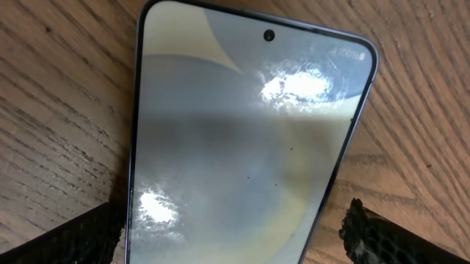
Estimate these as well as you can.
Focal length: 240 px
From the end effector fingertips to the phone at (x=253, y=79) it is 5 cm.
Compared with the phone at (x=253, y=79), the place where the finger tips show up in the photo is lower.
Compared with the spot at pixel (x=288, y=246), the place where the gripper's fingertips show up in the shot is higher.
